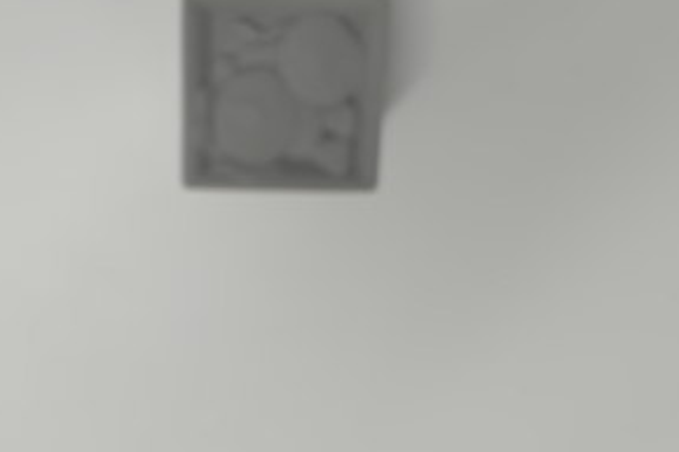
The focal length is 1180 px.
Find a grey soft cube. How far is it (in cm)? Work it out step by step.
Location: (284, 45)
Edges: (186, 78), (382, 78)
Span in the image = 382 - 186 = 196 px
Real span: about 5.2 cm
Depth = focal length * real span / span in the image = 1180 * 5.2 / 196 = 31.3 cm
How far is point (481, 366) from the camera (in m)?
0.390
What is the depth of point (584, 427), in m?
0.397
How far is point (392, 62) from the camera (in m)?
0.359
